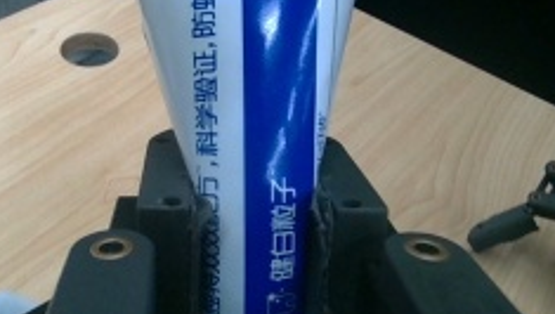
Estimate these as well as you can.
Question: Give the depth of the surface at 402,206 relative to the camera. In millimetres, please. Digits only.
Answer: 374

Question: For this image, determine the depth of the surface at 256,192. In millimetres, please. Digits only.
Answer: 86

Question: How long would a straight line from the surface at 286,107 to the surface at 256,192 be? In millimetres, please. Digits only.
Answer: 15

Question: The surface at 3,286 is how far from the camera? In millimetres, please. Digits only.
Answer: 263

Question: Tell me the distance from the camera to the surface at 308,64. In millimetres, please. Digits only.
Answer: 85

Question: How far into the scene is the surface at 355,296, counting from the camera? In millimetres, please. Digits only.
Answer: 85

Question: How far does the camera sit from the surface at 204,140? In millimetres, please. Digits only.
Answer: 85

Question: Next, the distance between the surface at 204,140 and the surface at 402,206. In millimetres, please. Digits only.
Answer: 307

